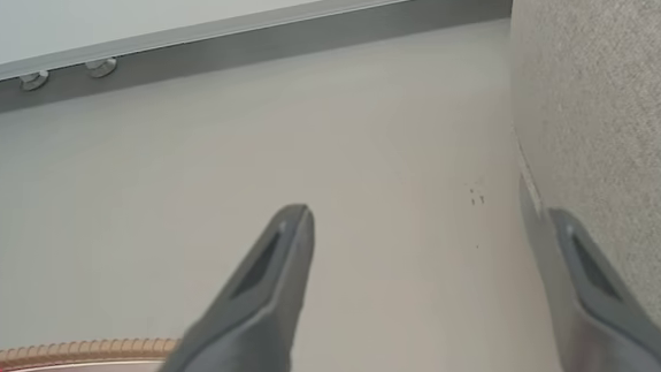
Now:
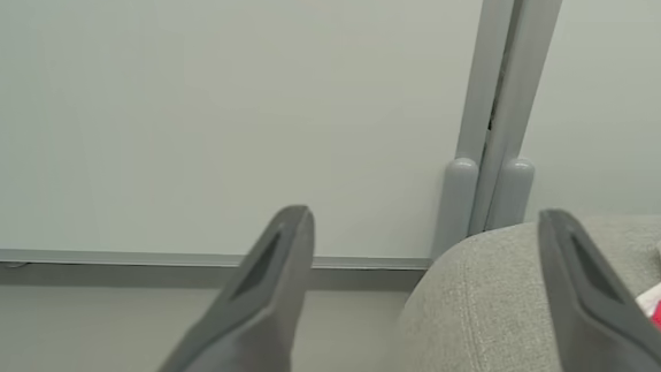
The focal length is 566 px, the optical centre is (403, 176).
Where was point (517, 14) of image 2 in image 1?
out of view
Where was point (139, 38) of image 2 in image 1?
out of view
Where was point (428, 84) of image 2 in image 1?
out of view
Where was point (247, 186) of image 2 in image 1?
out of view
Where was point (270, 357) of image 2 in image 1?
on the gripper
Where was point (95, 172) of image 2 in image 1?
out of view
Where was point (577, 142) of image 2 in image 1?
out of view
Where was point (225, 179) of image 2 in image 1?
out of view
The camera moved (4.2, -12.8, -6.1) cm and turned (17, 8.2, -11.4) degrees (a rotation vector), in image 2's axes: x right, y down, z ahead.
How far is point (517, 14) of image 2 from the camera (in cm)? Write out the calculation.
Same point in image 1: out of view, so can't triangulate
Estimated depth ≈ 57.6 cm
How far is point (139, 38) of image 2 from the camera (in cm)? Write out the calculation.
Same point in image 1: out of view, so can't triangulate
Estimated depth ≈ 54.7 cm
